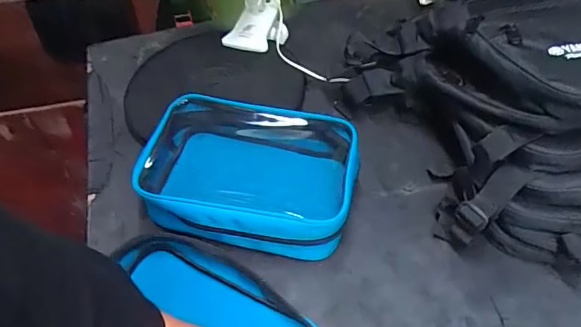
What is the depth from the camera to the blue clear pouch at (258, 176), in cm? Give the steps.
Opposite edges: (138, 156), (351, 201)
True size across the line of sight: about 26.8 cm
Size in pixels = sqrt((351 - 138)^2 + (201 - 156)^2) = 218 px
Focal length: about 450 px
Distance = focal length * true size / size in pixels = 450 * 26.8 / 218 = 55.3 cm
